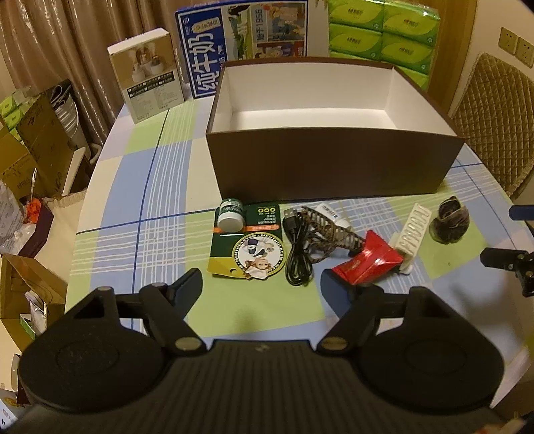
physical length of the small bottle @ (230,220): 4.4 cm
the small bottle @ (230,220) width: 3.1 cm
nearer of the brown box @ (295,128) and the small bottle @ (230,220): The brown box
